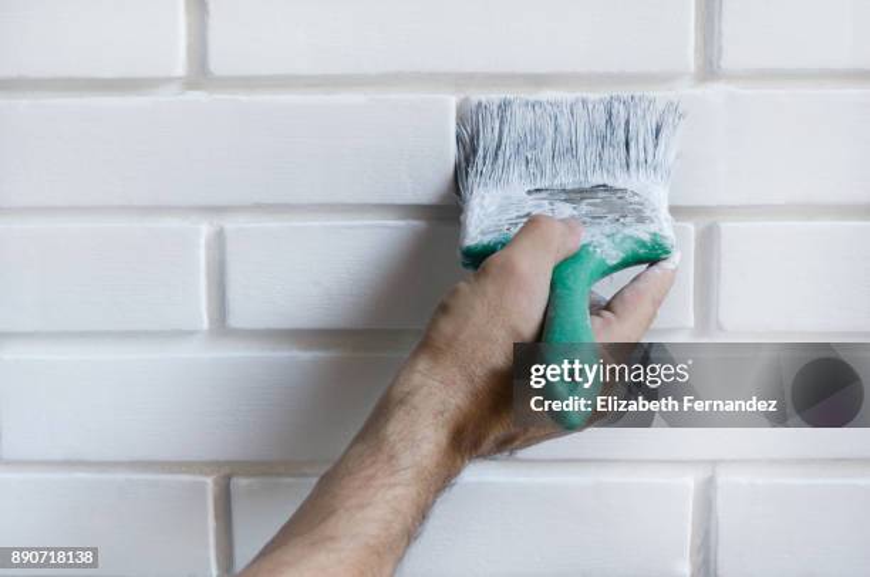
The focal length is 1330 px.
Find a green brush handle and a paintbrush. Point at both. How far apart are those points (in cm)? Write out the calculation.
Green brush handle: pixel (576, 303), depth ≈ 63.5 cm
Paintbrush: pixel (570, 184), depth ≈ 68.9 cm
Offset in the image plane ≈ 6.1 cm
Depth offset = 68.9 - 63.5 = 5.4 cm
Distance = sqrt(offset in the image plane^2 + depth offset^2) = sqrt(6.1^2 + 5.4^2) = 8.1 cm
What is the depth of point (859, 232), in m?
0.71
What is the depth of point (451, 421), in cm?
64.4
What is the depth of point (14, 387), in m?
0.73
